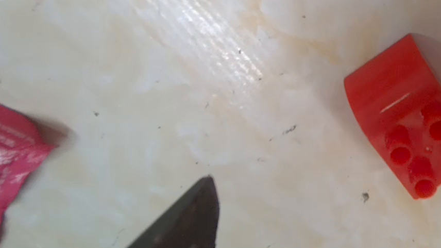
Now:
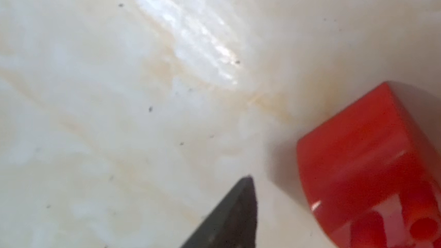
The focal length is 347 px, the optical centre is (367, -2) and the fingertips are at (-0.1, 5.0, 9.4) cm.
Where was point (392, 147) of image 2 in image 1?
[415, 78]
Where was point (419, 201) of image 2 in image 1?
[435, 112]
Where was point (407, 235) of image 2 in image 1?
[426, 138]
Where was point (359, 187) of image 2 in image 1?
[391, 105]
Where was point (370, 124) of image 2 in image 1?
[399, 63]
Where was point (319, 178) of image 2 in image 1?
[362, 99]
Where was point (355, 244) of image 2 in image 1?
[389, 144]
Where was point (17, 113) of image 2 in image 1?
[146, 52]
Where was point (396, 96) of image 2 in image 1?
[418, 44]
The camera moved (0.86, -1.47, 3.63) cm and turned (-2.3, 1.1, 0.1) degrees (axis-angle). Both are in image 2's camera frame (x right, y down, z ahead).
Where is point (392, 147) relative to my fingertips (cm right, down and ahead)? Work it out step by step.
In image 1: (415, 78)
Lens distortion: small
With the camera's turn undone = (415, 78) rotated by (2.3, -1.1, -0.1) degrees = (408, 63)
Parallax in y = 63 - 147 = -84 px
Pixels from centre = 63 - (-2) = 65 px
Depth = (focal length * move down - pixels from centre * move ahead) / parallax = (347 * (-1.47) - 65 * 3.63) / (-84) = (-510.09 - 235.95) / (-84) = -746.04 / (-84) = 8.9 cm
Right of the camera ≈ 0.6 cm
Down from the camera ≈ 3.6 cm
Offset = (right, down, depth) - fingertips = (0.6, 3.6, 8.9) - (-0.1, 5.0, 9.4) = (0.7, -1.4, -0.5) cm
Between the fingers? maybe
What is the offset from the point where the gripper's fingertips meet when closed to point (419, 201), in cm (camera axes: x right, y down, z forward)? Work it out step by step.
In image 1: (435, 112)
Lens distortion: small
With the camera's turn undone = (435, 112) rotated by (2.3, -1.1, -0.1) degrees = (428, 96)
Parallax in y = 96 - 201 = -105 px
Pixels from centre = 96 - (-2) = 98 px
Depth = (focal length * move down - pixels from centre * move ahead) / parallax = (347 * (-1.47) - 98 * 3.63) / (-105) = (-510.09 - 355.74) / (-105) = -865.83 / (-105) = 8.2 cm
Right of the camera ≈ 1.2 cm
Down from the camera ≈ 4.5 cm
Offset = (right, down, depth) - fingertips = (1.2, 4.5, 8.2) - (-0.1, 5.0, 9.4) = (1.3, -0.5, -1.2) cm
Between the fingers? yes
